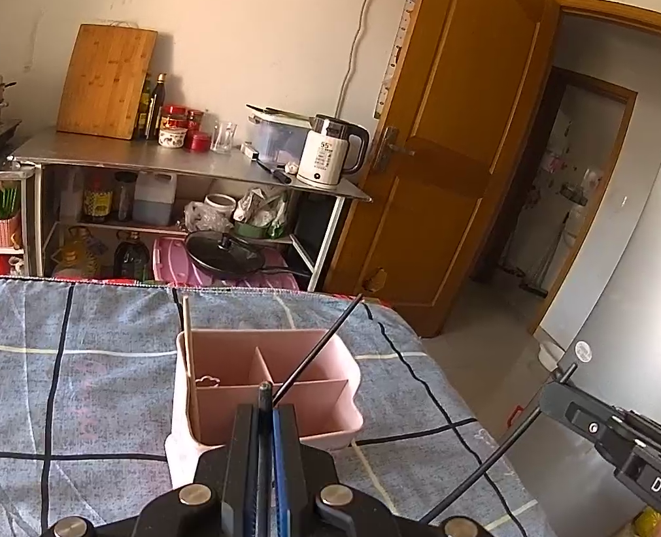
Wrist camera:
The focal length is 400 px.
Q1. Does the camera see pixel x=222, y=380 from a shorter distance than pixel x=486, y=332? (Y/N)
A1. Y.

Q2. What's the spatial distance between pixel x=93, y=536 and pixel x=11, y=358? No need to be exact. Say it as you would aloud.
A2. Seventeen inches.

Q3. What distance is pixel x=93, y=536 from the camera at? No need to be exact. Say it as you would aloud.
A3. Two inches.

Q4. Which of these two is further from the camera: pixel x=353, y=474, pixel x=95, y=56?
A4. Pixel x=95, y=56.

